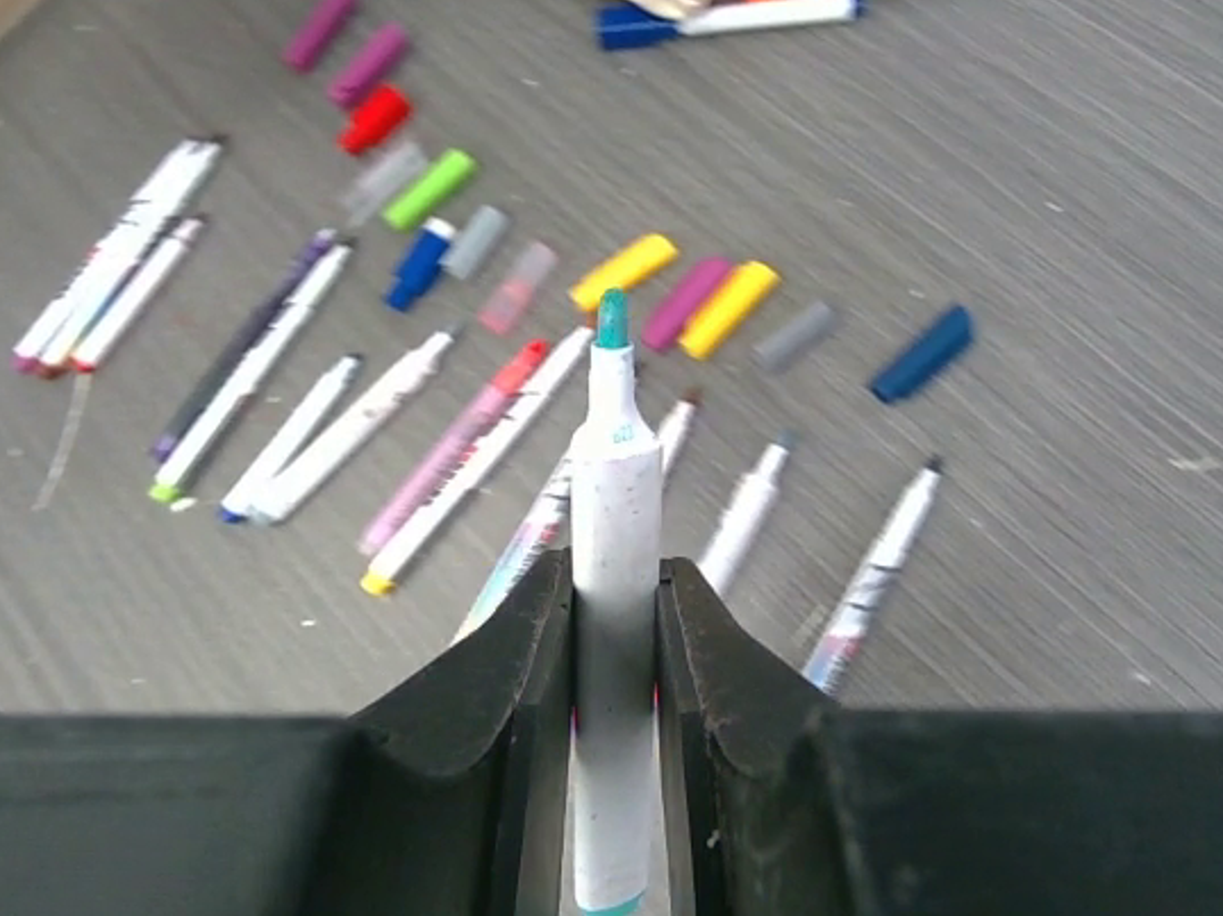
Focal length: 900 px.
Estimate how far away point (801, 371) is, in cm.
32.6
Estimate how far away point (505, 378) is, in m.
0.342
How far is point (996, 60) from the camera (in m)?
0.337
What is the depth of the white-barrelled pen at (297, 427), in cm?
35.7
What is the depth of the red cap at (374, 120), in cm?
38.2
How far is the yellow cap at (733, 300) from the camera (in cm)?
33.2
